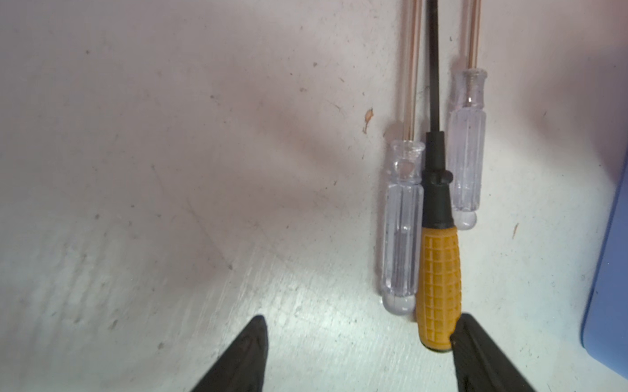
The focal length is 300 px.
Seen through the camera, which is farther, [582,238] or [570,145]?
[582,238]

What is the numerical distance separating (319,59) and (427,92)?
5.7cm

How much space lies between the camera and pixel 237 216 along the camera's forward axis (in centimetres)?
12.0

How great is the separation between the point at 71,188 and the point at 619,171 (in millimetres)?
333

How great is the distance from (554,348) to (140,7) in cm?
30.2

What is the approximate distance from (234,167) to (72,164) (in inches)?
1.79

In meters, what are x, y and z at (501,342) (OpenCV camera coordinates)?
(0.120, 0.087, 0.185)

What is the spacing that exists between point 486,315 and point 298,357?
0.117 metres

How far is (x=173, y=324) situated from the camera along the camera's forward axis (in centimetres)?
12.0

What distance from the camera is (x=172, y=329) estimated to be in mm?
120

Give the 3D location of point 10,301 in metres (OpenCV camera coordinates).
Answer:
(-0.086, 0.027, 0.105)

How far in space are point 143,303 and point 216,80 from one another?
0.076 m

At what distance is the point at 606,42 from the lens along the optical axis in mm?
176

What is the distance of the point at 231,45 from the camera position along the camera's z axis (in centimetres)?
10.8

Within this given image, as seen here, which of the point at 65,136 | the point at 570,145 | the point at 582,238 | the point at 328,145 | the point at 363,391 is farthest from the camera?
the point at 582,238

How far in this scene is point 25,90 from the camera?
0.096 metres

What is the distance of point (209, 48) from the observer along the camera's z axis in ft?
0.349

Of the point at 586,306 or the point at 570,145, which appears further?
the point at 586,306

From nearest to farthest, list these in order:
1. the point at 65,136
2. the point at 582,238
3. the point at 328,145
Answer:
the point at 65,136
the point at 328,145
the point at 582,238

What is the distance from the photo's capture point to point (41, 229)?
103 mm

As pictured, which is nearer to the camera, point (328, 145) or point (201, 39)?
point (201, 39)

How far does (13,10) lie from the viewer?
0.091 m

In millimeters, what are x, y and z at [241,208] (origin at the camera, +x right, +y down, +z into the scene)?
(-26, 4, 120)
